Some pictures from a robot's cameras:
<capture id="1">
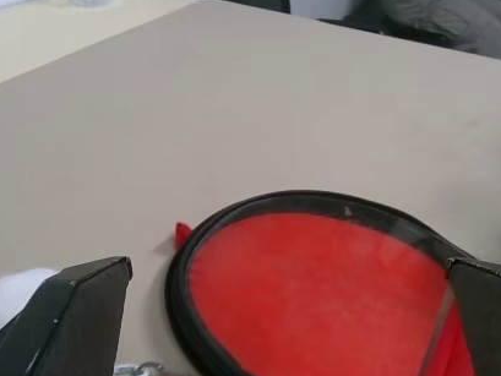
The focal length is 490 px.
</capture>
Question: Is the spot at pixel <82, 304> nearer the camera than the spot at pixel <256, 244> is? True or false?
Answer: true

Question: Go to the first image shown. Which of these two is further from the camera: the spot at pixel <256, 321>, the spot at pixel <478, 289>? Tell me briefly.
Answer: The spot at pixel <256, 321>, it's more distant.

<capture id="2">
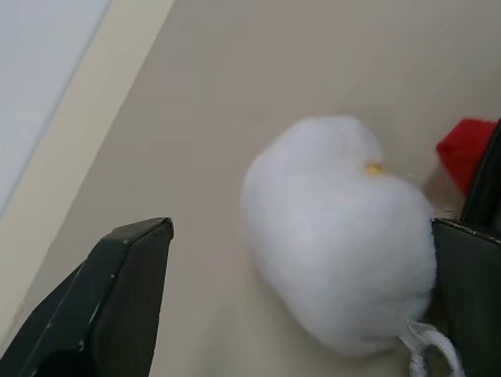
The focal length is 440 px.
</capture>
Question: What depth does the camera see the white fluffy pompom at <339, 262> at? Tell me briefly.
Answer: It's about 103 mm away.

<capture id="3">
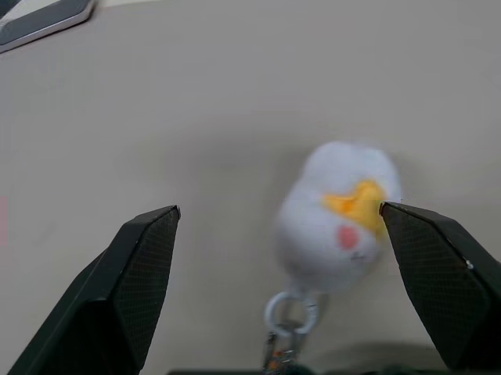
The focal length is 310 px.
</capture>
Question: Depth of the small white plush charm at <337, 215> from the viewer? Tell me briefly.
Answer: Close to 117 mm.

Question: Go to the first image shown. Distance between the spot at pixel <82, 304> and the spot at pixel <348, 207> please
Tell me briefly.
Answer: They're about 267 mm apart.

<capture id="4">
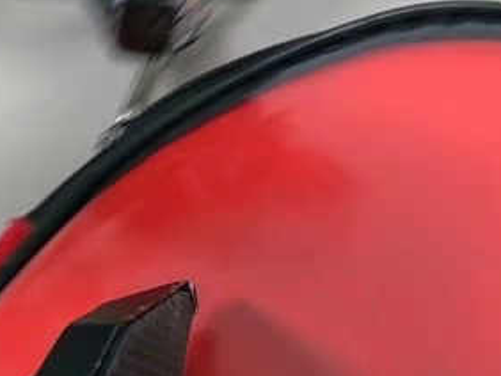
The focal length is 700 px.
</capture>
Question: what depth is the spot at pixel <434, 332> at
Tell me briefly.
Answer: Its depth is about 98 mm.

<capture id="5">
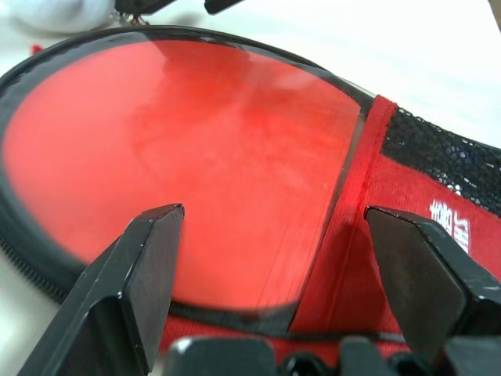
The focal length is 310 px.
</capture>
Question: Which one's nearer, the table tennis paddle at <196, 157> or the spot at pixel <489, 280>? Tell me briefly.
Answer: I'd say the spot at pixel <489, 280>.

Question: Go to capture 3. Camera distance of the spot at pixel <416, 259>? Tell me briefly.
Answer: About 84 mm from the camera.

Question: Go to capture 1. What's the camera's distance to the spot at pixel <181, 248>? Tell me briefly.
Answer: Close to 276 mm.

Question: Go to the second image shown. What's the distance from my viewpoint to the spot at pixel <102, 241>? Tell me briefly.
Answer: Looks like 79 mm.

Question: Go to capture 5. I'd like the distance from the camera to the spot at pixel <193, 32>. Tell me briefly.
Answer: It's about 177 mm away.

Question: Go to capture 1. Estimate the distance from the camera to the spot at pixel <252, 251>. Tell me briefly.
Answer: 283 mm from the camera.

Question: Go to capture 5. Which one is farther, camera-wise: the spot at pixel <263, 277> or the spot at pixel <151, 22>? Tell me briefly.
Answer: The spot at pixel <151, 22> is further away.

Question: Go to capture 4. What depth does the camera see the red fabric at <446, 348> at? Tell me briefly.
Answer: 96 mm.

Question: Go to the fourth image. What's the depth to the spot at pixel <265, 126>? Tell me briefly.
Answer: Approximately 135 mm.

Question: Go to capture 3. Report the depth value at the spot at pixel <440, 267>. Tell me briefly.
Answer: I'd say 73 mm.

